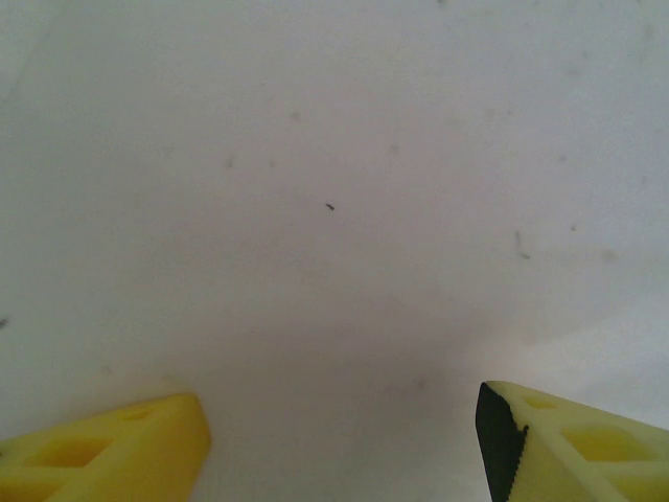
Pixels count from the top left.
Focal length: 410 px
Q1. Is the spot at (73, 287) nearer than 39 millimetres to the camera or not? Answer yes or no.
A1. No.

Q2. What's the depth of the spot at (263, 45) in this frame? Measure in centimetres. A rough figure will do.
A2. 9

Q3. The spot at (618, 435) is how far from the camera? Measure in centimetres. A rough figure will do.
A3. 7

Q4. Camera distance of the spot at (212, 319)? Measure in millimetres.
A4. 91

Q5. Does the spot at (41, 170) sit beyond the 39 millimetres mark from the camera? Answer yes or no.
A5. Yes.

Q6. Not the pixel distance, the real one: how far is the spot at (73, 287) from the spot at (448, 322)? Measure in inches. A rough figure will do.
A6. 3

